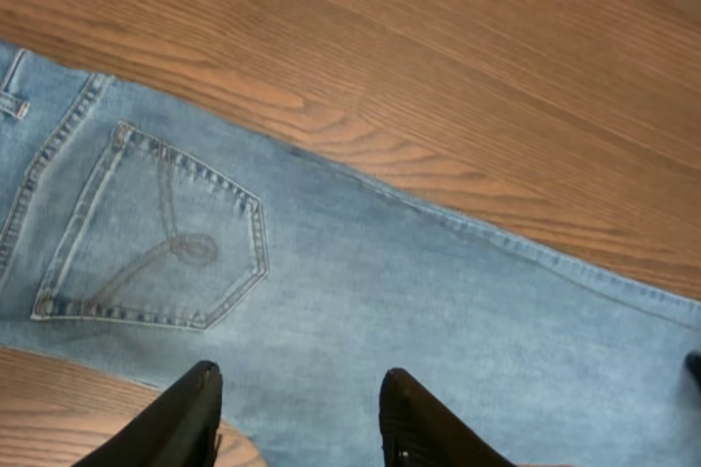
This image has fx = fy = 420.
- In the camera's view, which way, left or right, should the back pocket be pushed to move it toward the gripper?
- right
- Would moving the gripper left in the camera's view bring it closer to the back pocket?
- yes
